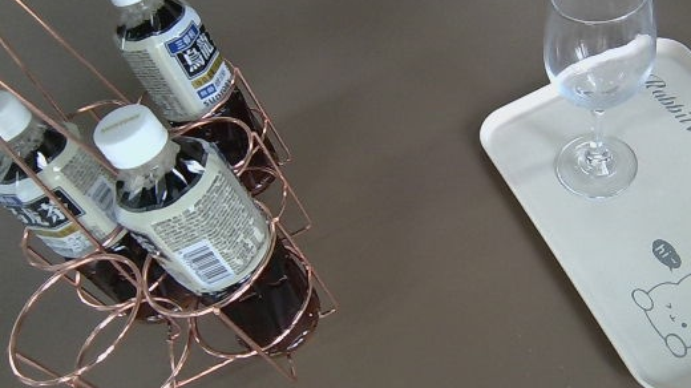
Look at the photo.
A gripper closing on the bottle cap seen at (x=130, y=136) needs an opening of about 3.2 centimeters.
